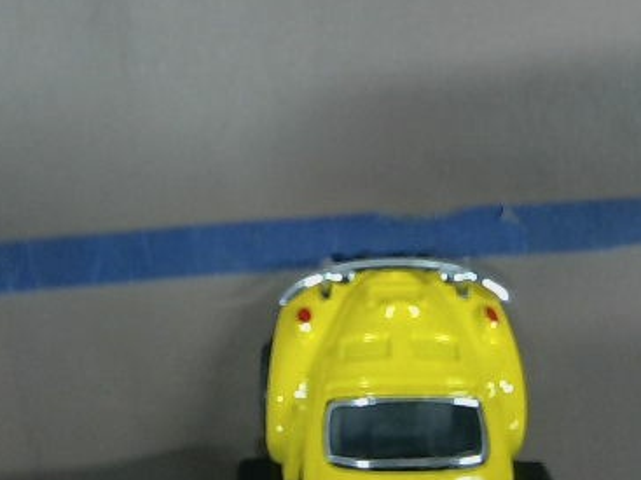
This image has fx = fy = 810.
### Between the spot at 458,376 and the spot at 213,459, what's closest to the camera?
the spot at 458,376

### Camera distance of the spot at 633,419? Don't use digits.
seventeen centimetres

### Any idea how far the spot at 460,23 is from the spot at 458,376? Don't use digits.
six centimetres

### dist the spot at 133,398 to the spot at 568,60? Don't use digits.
eleven centimetres

